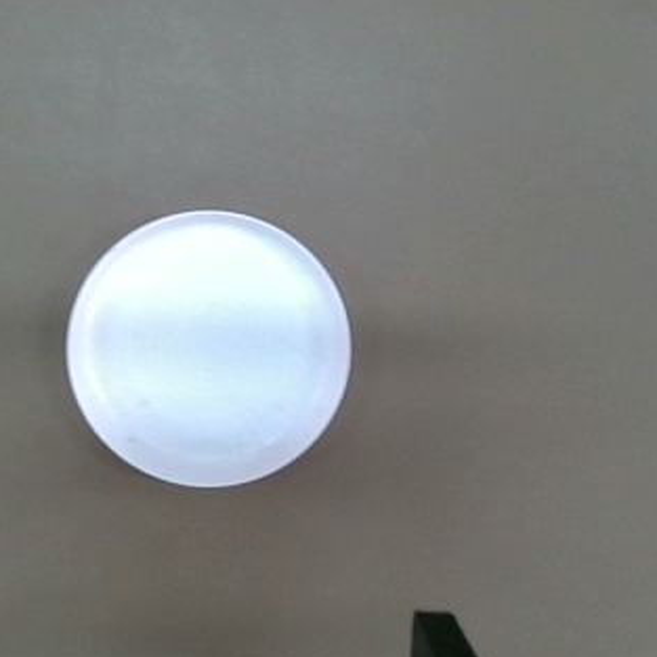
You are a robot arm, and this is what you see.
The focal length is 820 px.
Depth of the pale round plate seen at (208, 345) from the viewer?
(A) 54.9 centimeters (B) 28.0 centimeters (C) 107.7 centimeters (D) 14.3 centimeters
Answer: A
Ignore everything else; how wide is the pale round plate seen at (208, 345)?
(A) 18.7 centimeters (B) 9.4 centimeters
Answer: A
